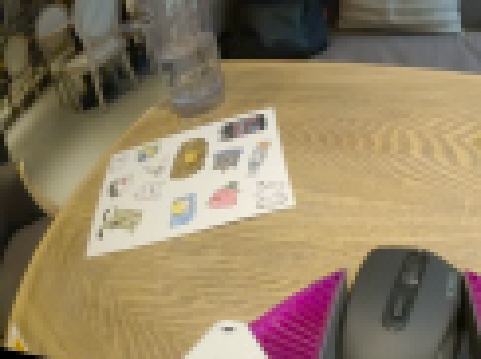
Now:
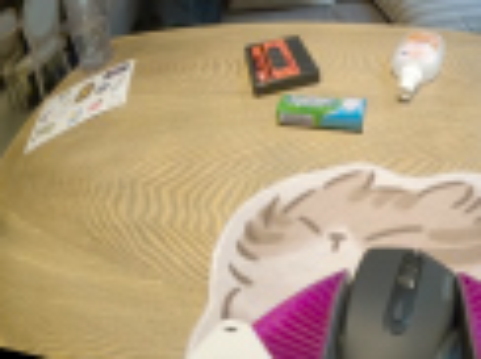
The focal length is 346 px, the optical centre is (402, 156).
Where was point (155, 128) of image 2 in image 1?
hidden
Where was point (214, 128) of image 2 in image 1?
out of view
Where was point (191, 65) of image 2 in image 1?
[395, 140]
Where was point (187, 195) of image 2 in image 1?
out of view
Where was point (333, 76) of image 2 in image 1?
out of view
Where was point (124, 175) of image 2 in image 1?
out of view
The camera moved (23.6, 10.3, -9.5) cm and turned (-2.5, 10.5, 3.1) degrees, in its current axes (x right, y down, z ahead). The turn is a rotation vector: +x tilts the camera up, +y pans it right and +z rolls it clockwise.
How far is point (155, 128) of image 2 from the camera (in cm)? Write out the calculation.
Match in image 1: hidden, so can't triangulate
Estimated depth ≈ 30.7 cm
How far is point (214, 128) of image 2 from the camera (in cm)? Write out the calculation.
Match in image 1: out of view, so can't triangulate
Estimated depth ≈ 31.5 cm
